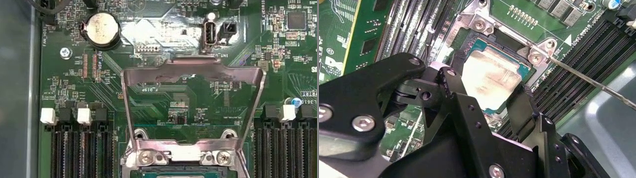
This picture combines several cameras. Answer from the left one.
What's the minimum gripper opening that fits around the coin battery at 100,29? I need it in metres. Just the number.
0.025
How far is the cpu cover at 185,152 from me, looking through this camera? I need it in metres. Just the number.
0.158
